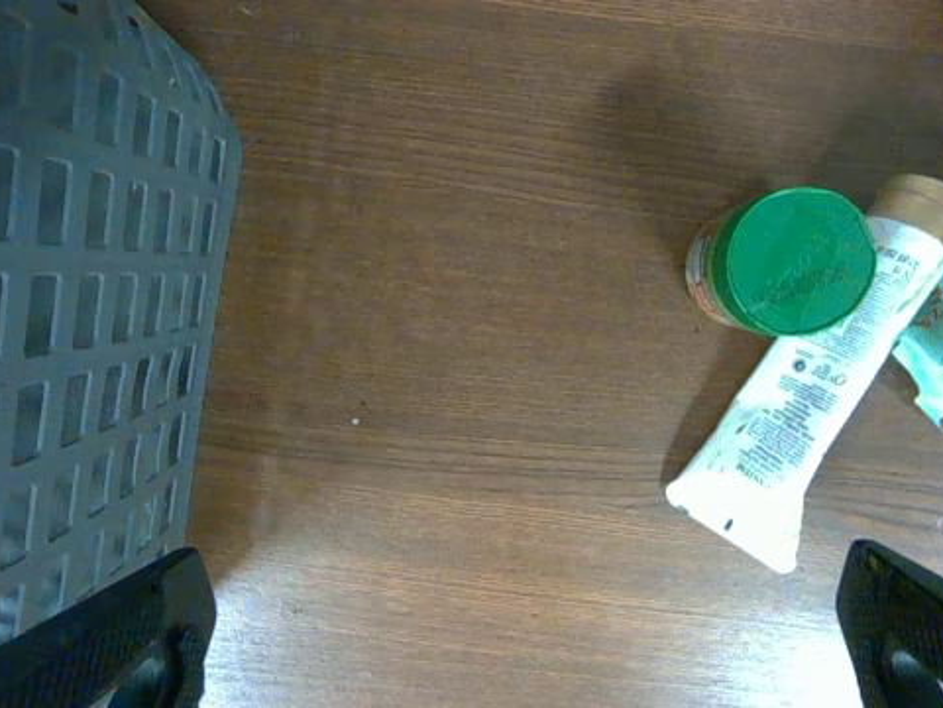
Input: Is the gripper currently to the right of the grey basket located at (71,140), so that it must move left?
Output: yes
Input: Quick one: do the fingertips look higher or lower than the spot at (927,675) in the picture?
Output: higher
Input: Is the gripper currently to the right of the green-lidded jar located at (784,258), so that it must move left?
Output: no
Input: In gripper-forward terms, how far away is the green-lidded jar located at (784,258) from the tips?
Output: roughly 19.7 centimetres
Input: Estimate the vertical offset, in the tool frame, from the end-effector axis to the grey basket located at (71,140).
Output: up 4.5 centimetres
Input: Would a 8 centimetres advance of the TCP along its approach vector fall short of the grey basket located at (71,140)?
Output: yes
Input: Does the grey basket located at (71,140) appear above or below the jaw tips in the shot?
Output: above
